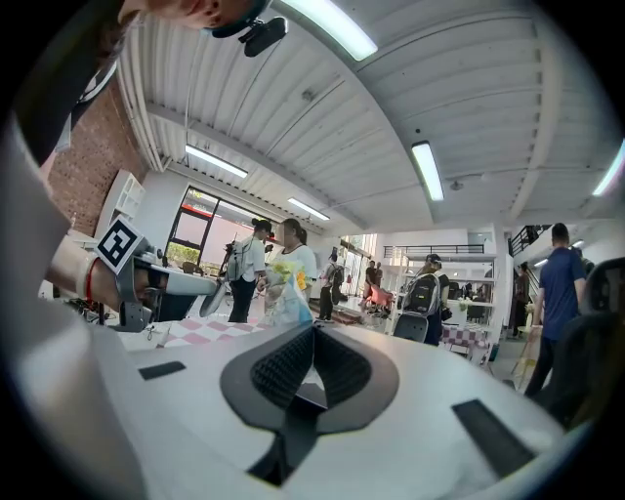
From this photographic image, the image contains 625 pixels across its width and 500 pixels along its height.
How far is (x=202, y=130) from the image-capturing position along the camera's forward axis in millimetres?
1655

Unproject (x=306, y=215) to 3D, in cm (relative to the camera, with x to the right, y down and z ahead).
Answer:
(-23.6, -103.1, 477.3)

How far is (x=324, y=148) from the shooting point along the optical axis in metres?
2.016

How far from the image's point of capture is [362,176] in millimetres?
2427

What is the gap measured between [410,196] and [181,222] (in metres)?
5.585

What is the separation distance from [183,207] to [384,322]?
20.410 ft

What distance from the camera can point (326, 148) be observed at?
79.15 inches

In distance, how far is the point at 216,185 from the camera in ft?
11.146

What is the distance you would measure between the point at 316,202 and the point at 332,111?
228.5 cm

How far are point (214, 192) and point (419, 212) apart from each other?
17.524 feet

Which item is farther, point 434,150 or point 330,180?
point 330,180

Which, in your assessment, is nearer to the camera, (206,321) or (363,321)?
(206,321)

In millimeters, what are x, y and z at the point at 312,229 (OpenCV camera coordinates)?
(-45, -564, 4945)

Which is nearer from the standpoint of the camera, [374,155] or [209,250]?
[374,155]

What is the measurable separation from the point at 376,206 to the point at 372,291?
2835 mm

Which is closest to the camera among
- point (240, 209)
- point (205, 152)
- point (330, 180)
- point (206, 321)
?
point (206, 321)

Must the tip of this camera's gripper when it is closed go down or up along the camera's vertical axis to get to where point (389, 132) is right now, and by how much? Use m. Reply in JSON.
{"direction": "up", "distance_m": 1.345}

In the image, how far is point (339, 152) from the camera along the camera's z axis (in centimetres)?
202.9

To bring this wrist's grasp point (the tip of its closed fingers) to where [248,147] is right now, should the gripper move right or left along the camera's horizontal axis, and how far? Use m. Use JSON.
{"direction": "left", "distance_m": 1.130}

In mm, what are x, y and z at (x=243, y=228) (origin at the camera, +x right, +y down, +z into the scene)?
(-2092, -559, 4165)

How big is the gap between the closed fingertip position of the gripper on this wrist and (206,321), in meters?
0.646

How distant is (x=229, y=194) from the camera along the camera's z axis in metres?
3.800

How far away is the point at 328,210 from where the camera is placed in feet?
12.949

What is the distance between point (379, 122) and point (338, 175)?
1.254 m

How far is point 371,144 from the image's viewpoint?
171.6 cm

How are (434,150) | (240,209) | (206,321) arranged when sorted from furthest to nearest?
1. (240,209)
2. (434,150)
3. (206,321)

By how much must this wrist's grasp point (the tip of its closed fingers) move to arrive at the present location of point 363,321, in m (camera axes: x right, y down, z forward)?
(1.368, 1.979, 3.506)
